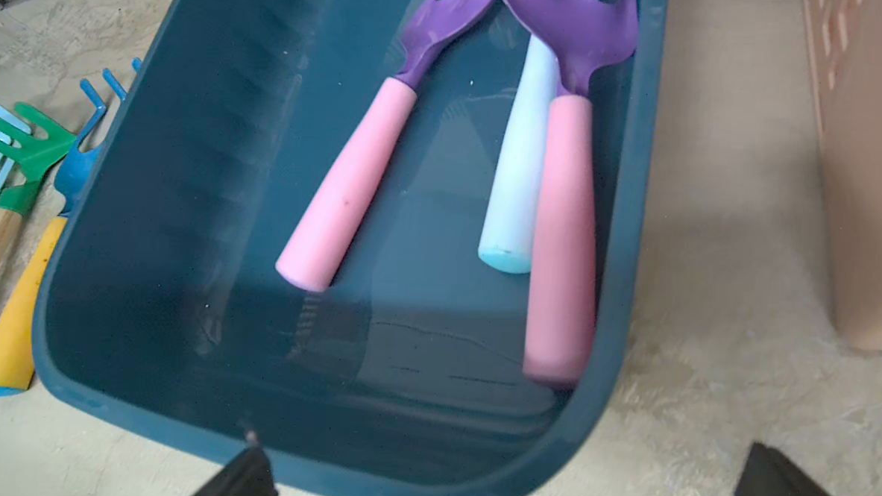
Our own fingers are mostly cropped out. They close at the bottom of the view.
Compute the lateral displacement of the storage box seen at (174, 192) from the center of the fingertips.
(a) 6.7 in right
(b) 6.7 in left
b
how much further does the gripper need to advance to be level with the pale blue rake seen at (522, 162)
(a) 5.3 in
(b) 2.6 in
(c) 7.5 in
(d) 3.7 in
a
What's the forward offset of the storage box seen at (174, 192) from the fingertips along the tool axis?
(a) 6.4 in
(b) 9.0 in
a
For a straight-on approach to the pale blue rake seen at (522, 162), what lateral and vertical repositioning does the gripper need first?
0.2 in right / 0.3 in up
